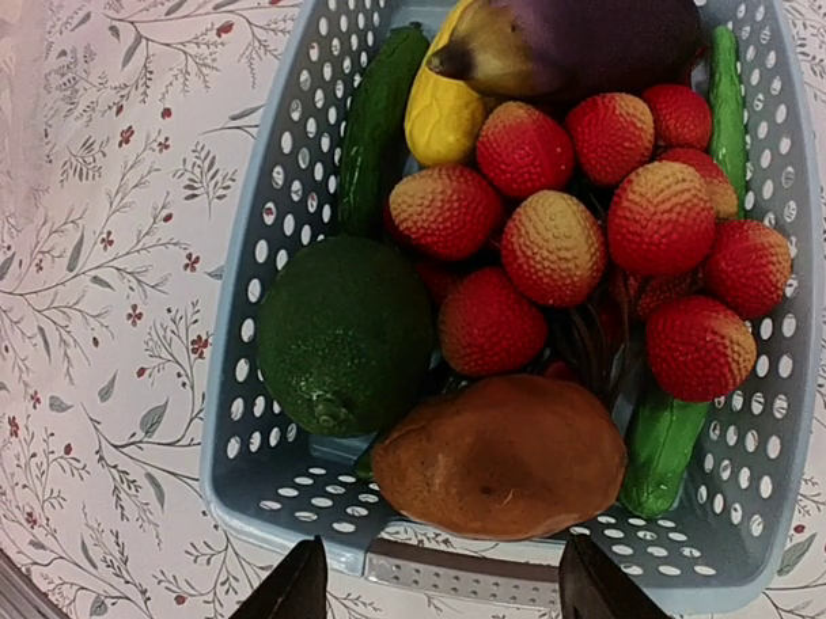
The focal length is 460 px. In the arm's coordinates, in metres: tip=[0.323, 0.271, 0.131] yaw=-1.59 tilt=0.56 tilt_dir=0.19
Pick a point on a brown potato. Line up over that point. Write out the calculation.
Brown potato: pixel (501, 455)
Spot straight below the gripper: (458, 509)
Gap right in the picture ≈ 0.013 m
Gap up in the picture ≈ 0.017 m
Picture right, in the arm's axes = (cos(yaw), sin(yaw)) = (cos(-1.59), sin(-1.59)) = (-0.019, -1.000)
Picture up, in the arm's axes = (-sin(yaw), cos(yaw)) = (1.000, -0.019)
Move = gap right × picture right + gap up × picture up = 0.013 × (-0.019, -1.000) + 0.017 × (1.000, -0.019) = (0.017, -0.013) m
Goal = tip + move = (0.323, 0.271) + (0.017, -0.013) = (0.340, 0.258) m
Length of the move = √(0.017² + (-0.013)²) = 0.021 m
Lined up before moving (within 0.02 m)? 0.021 ≥ 0.02, so no
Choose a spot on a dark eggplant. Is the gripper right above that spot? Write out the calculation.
Dark eggplant: pixel (599, 38)
Spot straight below the gripper: (458, 509)
Gap right in the picture ≈ 0.058 m
Gap up in the picture ≈ 0.161 m
Picture right, in the arm's axes = (cos(yaw), sin(yaw)) = (cos(-1.59), sin(-1.59)) = (-0.019, -1.000)
Picture up, in the arm's axes = (-sin(yaw), cos(yaw)) = (1.000, -0.019)
Move = gap right × picture right + gap up × picture up = 0.058 × (-0.019, -1.000) + 0.161 × (1.000, -0.019) = (0.160, -0.061) m
Goal = tip + move = (0.323, 0.271) + (0.160, -0.061) = (0.483, 0.210) m
Length of the move = √(0.160² + (-0.061)²) = 0.171 m
Lined up (within 0.02 m)? 0.171 ≥ 0.02, so no
